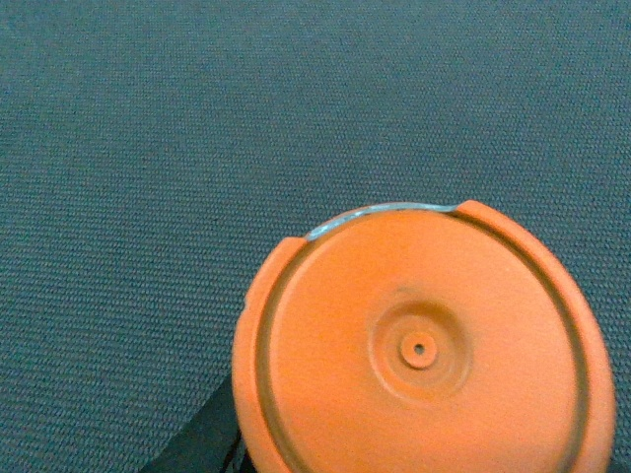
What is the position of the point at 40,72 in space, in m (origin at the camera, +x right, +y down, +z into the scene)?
(-0.130, -0.080, 0.183)

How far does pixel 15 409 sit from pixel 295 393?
11.3 centimetres

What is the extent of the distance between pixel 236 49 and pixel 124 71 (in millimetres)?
51

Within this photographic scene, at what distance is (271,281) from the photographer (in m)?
0.066

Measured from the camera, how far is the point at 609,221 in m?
0.136

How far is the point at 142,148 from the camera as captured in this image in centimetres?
16.3

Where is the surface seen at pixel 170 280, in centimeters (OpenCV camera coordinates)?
(-5.3, 1.2, 13.6)

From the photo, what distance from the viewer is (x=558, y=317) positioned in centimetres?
6.3

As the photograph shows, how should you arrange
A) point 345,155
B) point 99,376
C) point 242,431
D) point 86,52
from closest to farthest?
point 242,431
point 99,376
point 345,155
point 86,52

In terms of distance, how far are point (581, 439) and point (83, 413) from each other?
0.126 m

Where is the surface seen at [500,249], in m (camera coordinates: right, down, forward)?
(0.030, 0.001, 0.067)

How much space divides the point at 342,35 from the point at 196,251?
4.80 inches

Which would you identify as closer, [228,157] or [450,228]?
[450,228]

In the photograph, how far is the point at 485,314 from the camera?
6.3 centimetres

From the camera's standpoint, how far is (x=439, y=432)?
0.193 ft

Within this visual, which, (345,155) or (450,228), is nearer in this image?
(450,228)

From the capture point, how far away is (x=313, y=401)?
60 mm

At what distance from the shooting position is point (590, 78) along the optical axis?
16.4 centimetres

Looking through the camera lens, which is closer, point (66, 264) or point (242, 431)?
point (242, 431)

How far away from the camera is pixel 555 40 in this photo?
0.175 m

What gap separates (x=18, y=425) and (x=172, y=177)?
9.4 cm

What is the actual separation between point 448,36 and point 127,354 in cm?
18.6

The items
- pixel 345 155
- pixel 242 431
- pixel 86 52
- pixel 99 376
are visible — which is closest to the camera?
pixel 242 431
